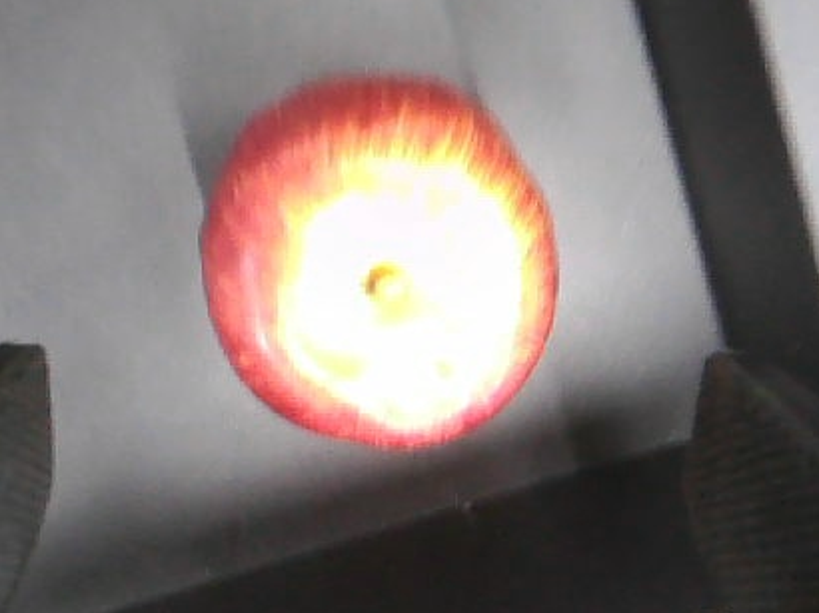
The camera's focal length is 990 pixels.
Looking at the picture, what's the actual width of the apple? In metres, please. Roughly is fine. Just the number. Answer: 0.07
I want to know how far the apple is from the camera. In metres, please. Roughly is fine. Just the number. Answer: 0.19
